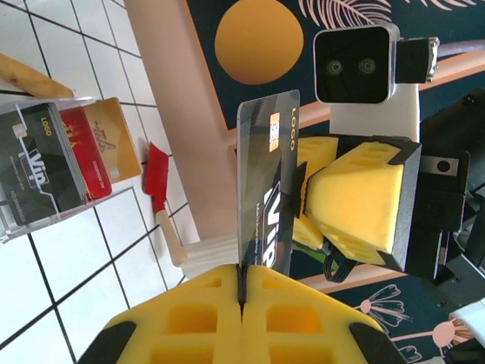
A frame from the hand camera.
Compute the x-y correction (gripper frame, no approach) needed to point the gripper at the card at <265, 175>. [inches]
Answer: You'd move 0.3 inches right and 0.9 inches up.
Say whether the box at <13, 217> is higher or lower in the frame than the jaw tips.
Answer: In the frame, the box at <13, 217> appears higher than the jaw tips.
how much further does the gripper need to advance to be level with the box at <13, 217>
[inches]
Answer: 6.3 inches from the fingertips.
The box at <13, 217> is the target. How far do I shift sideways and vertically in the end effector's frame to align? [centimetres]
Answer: The gripper should go 18.6 centimetres left and 9.6 centimetres down.
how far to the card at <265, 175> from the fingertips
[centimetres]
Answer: The card at <265, 175> is 3.1 centimetres away.
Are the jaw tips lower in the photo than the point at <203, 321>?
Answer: No.
